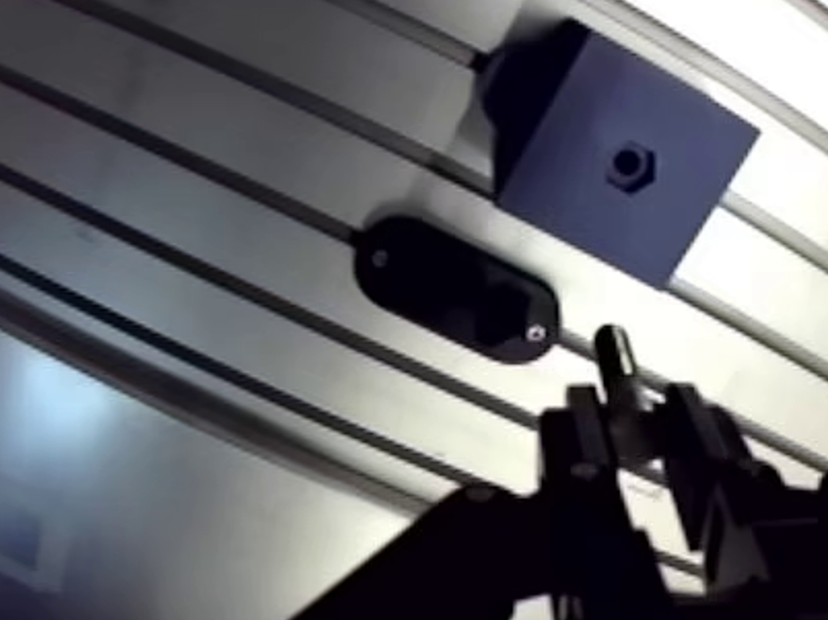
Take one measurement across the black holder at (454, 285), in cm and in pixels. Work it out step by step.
Physical span ≈ 4.3 cm
Edge pixels: (434, 329), (476, 247)
Apparent span = √((476 - 434)² + (329 - 247)²) = 92 px
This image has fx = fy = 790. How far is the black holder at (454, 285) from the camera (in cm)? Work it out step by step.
Depth = focal length × physical span / apparent span = 790 × 4.3 / 92 = 36.9 cm
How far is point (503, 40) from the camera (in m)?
0.327
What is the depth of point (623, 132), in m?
0.276
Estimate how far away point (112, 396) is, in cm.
39.3
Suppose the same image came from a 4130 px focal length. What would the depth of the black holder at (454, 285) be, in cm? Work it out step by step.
Depth = focal length × physical span / apparent span = 4130 × 4.3 / 92 = 193.0 cm
